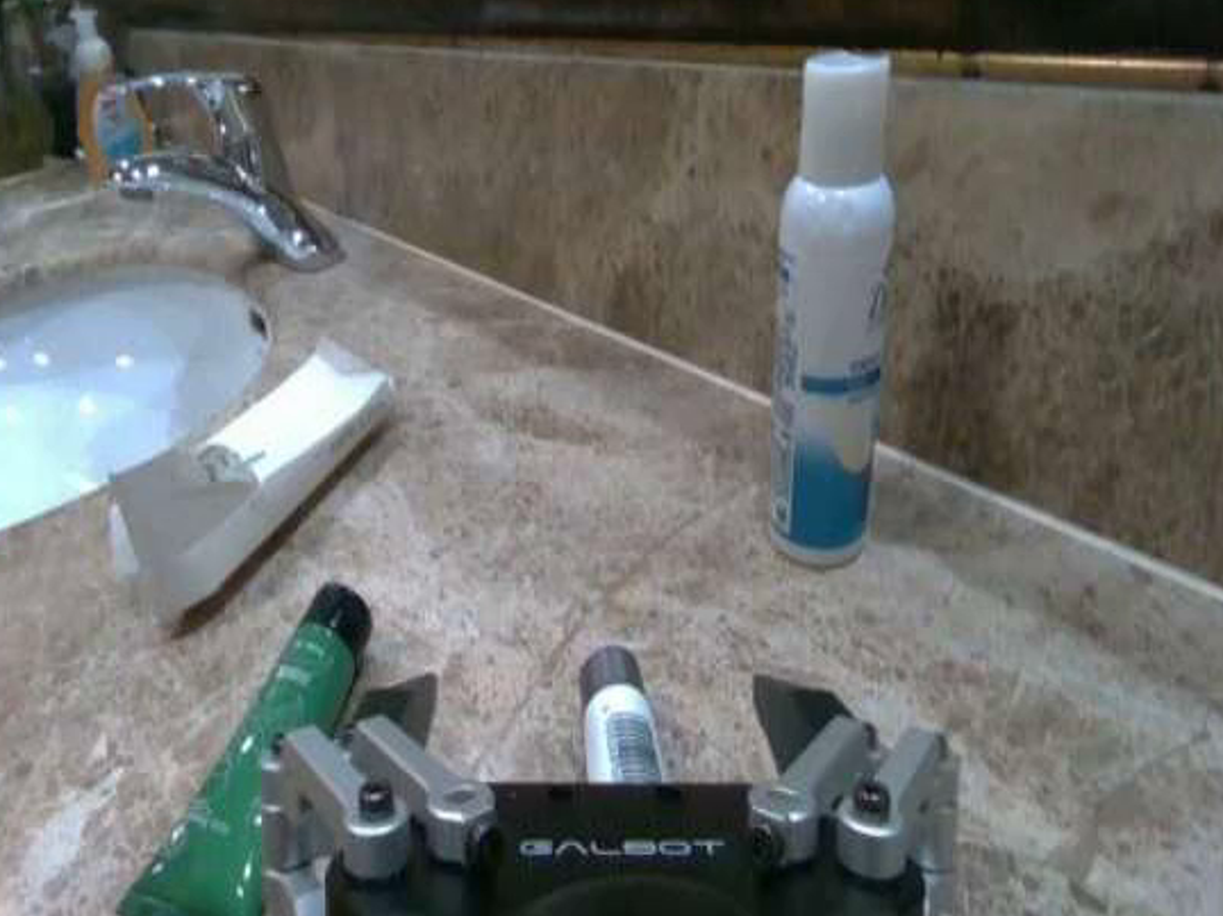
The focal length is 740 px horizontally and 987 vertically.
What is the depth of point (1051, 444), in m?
0.29
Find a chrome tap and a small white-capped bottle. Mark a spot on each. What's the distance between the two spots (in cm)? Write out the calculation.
Chrome tap: at (233, 167), depth ≈ 62.4 cm
Small white-capped bottle: at (828, 310), depth ≈ 25.5 cm
Difference in the image plane ≈ 39.6 cm
Depth difference = 62.4 − 25.5 = 36.9 cm
Total distance = √(difference in the image plane² + depth difference²) = √(39.6² + 36.9²) = 54.1 cm
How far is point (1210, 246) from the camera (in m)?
0.23
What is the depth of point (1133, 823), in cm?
20.3
